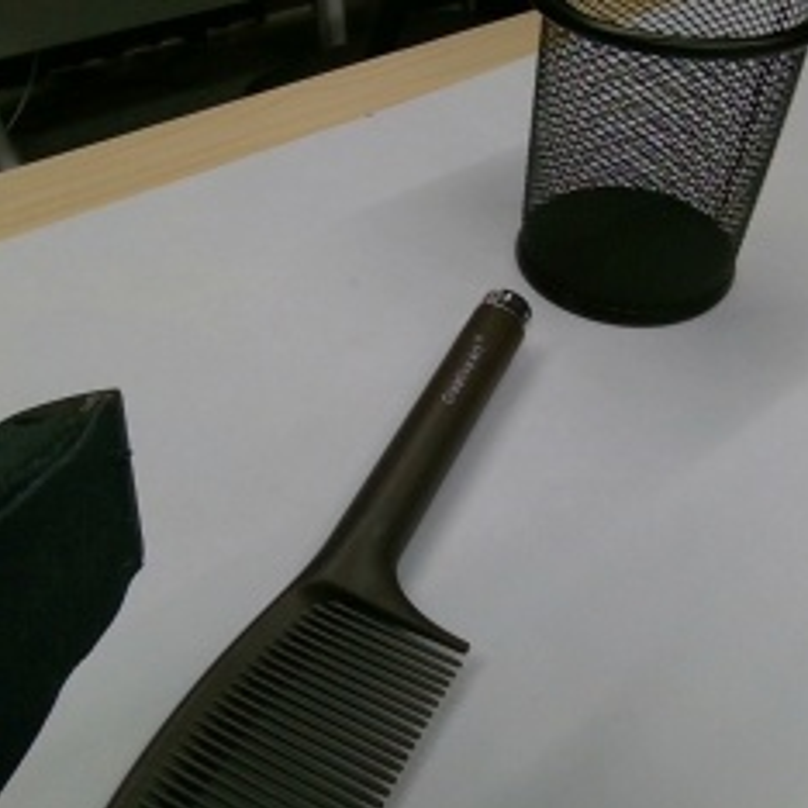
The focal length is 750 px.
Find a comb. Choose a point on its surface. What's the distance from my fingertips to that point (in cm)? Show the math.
Where the fingertips would meet: at (519, 428), depth ≈ 11.2 cm
Comb: at (281, 747), depth ≈ 16.1 cm
Ahead = object depth - fingertip depth = 16.1 - 11.2 = 4.9 cm
Right of the fingertips ≈ -4.7 cm
Down from the fingertips ≈ 7.0 cm
Total distance = sqrt(ahead^2 + right^2 + down^2) = sqrt(4.9^2 + (-4.7)^2 + 7.0^2) = 9.8 cm
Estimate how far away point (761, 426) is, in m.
0.23
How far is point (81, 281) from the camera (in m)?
0.28
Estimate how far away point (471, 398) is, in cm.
22.1
